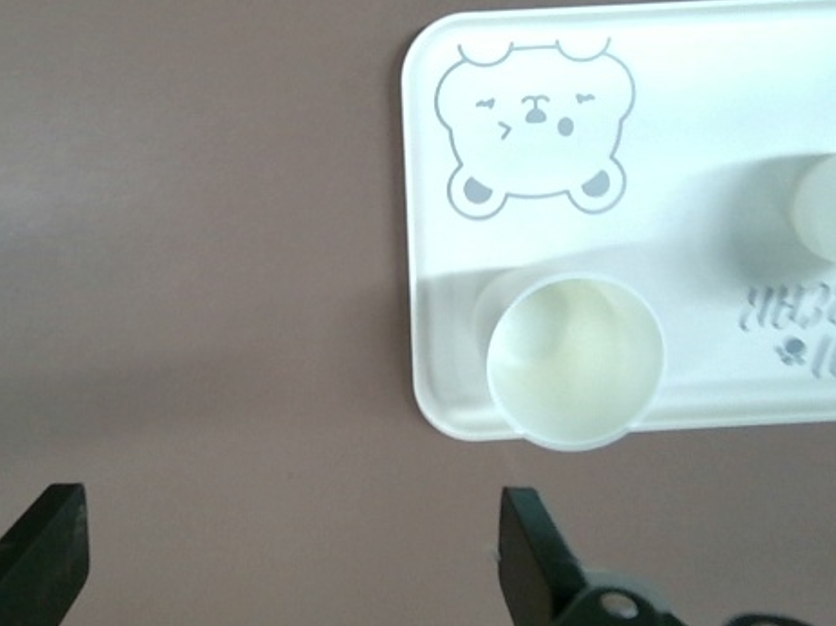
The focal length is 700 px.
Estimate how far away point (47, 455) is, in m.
0.391
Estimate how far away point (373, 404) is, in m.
0.386
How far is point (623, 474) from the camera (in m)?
0.392
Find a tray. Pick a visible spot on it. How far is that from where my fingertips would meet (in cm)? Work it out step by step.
Where the fingertips would meet: pixel (292, 524), depth ~ 16.4 cm
Tray: pixel (675, 120), depth ~ 36.2 cm
Ahead = object depth - fingertip depth = 36.2 - 16.4 = 19.8 cm
Right of the fingertips ~ 18.6 cm
Down from the fingertips ~ -13.4 cm
Total distance = sqrt(ahead**2 + right**2 + down**2) = sqrt(19.8**2 + 18.6**2 + (-13.4)**2) = 30.3 cm
